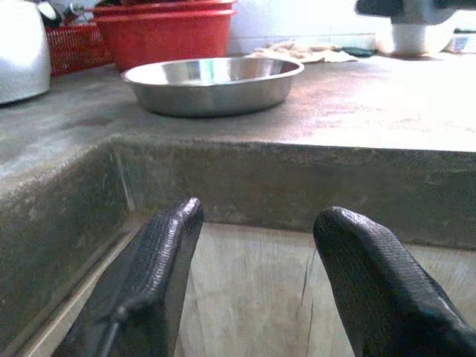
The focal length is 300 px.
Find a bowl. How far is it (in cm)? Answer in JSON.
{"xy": [143, 39], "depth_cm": 47.3}
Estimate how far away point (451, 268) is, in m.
0.240
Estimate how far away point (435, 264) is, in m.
0.238
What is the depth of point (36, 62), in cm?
36.6
